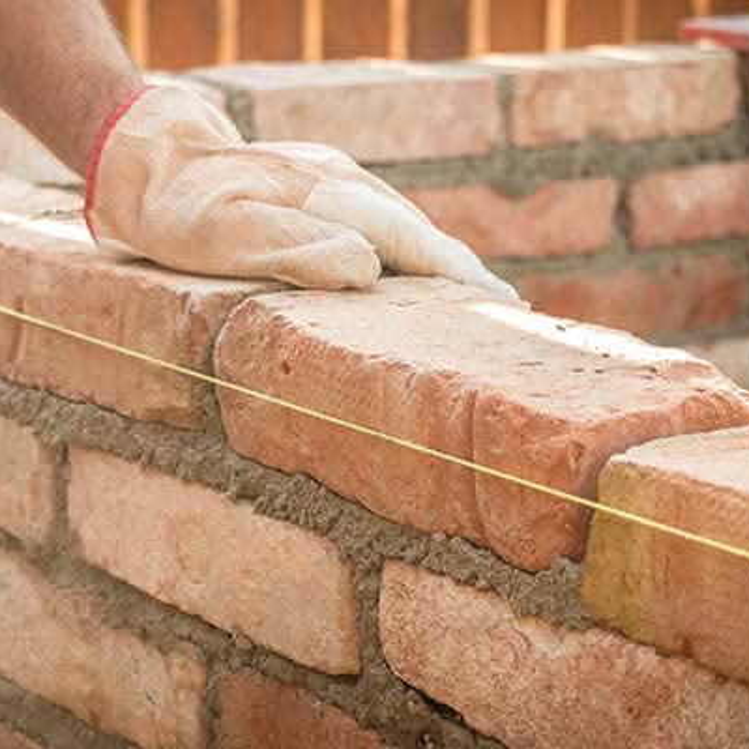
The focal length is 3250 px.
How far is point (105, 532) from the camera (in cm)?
132.0
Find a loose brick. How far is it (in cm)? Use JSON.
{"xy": [459, 403], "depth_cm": 113.2}
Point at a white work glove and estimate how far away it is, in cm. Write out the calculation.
Position in the image: (253, 203)
Endpoints: (92, 161), (515, 293)
Apparent span = sqrt((515 - 92)^2 + (293 - 161)^2) = 443 px
True span: about 17.7 cm
Distance = focal length * true span / apparent span = 3250 * 17.7 / 443 = 129.9 cm
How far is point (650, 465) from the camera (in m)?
1.073
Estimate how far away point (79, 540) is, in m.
1.336
